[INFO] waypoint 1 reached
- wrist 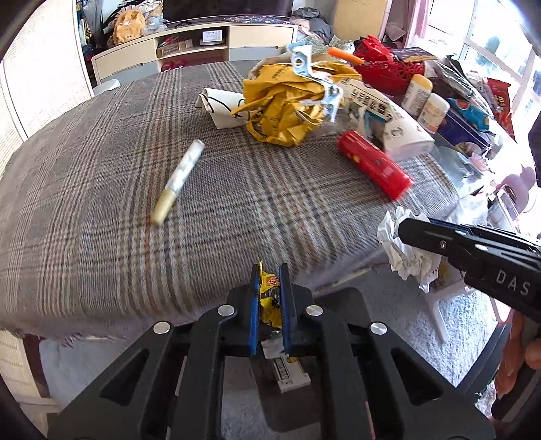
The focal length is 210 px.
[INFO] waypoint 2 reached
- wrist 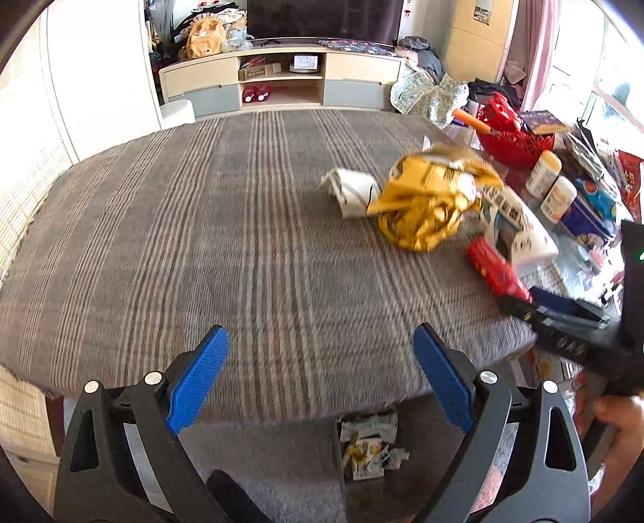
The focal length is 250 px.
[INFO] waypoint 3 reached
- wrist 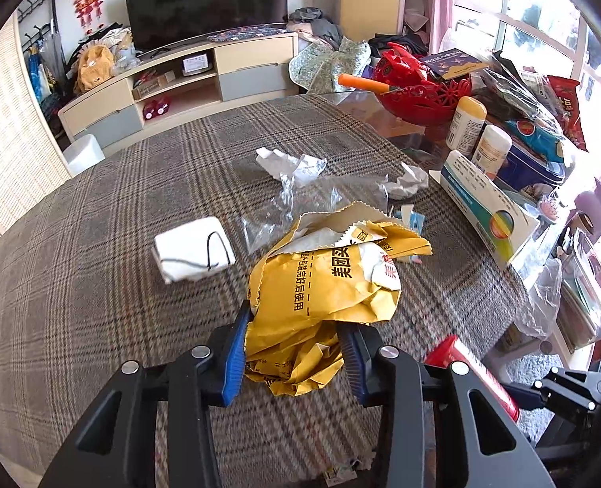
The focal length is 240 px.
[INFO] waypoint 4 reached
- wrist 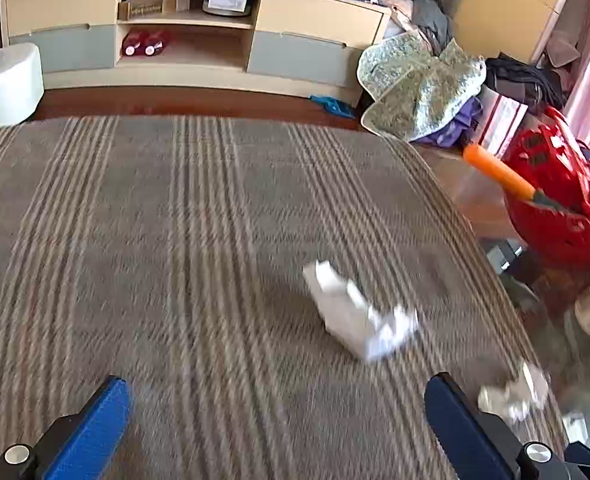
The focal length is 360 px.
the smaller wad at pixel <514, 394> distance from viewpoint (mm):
204
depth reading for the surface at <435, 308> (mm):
266
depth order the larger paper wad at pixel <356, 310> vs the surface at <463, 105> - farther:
surface at <463, 105>
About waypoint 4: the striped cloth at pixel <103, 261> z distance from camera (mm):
224
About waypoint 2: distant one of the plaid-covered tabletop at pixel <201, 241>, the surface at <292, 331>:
plaid-covered tabletop at pixel <201, 241>
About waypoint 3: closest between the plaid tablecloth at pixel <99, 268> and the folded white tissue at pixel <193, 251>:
folded white tissue
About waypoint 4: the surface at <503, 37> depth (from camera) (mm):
1291
